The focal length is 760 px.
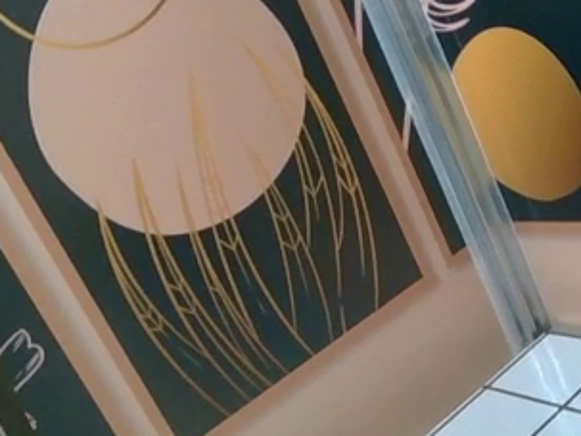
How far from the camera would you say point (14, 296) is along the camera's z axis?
0.621 meters

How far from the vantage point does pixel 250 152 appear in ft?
2.361

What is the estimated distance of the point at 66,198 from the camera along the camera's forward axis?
0.642m

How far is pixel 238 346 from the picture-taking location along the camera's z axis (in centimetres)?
70.9

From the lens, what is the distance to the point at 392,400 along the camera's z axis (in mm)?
782

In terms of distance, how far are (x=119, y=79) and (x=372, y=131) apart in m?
0.260

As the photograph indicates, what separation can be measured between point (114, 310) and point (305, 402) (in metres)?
0.212

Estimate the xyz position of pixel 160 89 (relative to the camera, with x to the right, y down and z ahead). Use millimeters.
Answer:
(-115, -113, 681)

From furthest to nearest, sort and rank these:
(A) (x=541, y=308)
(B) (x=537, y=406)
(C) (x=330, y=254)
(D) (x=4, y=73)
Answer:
(A) (x=541, y=308) > (C) (x=330, y=254) > (B) (x=537, y=406) > (D) (x=4, y=73)

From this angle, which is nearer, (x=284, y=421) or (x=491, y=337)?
(x=284, y=421)

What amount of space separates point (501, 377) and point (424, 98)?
0.974 ft

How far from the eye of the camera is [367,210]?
2.545ft

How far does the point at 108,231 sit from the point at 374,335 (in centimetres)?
29.3

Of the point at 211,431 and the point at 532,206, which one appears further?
the point at 532,206

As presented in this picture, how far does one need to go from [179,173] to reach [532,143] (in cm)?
34.1

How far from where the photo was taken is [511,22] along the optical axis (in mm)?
684

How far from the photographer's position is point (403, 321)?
0.793 metres

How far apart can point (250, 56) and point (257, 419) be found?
34.2 centimetres

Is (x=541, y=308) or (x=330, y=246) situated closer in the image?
(x=330, y=246)

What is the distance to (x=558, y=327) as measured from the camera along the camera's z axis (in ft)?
2.701

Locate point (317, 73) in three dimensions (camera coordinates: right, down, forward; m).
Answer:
(0.027, -0.140, 0.751)

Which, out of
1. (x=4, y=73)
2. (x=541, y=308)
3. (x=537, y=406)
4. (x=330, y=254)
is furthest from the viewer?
(x=541, y=308)

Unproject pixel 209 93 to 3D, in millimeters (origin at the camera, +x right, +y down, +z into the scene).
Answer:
(-73, -113, 701)
